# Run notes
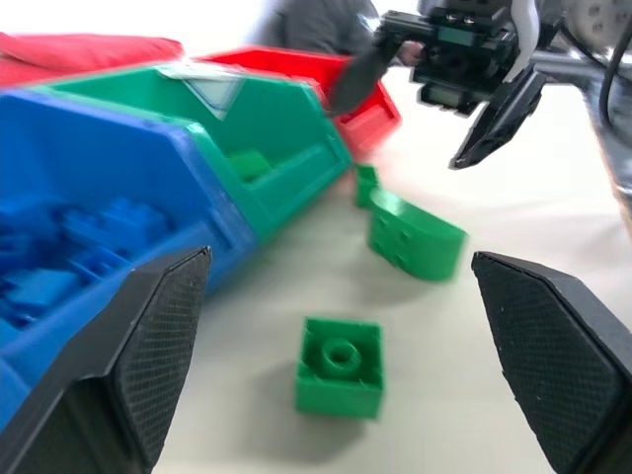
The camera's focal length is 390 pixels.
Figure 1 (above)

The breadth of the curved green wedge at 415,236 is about 35 mm.
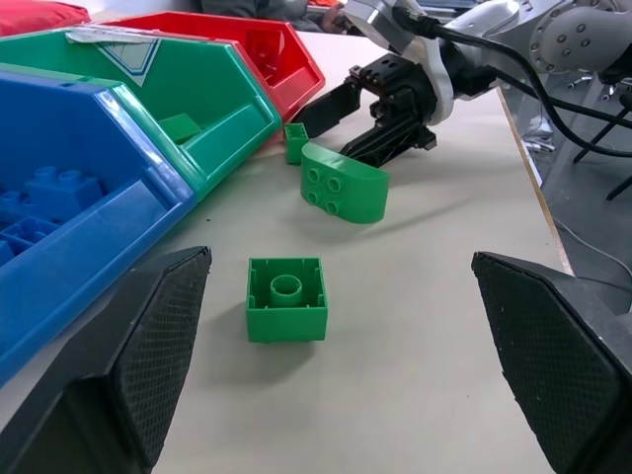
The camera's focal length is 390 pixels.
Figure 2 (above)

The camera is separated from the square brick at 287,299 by 154 mm.
